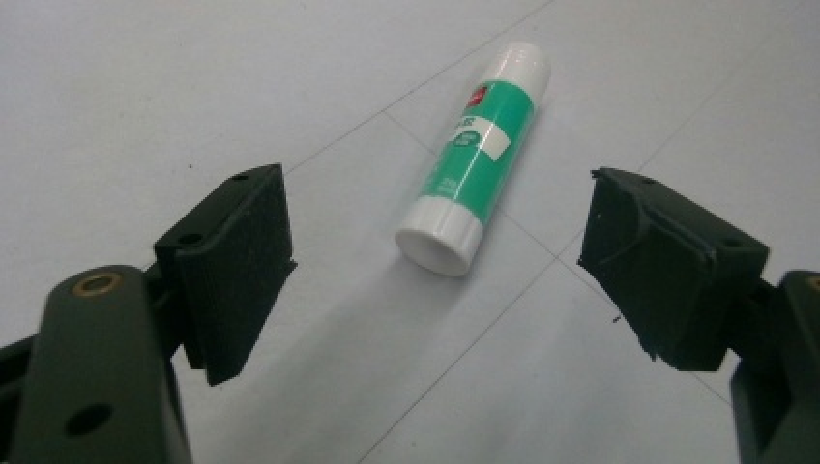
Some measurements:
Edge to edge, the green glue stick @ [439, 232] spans 23 mm.
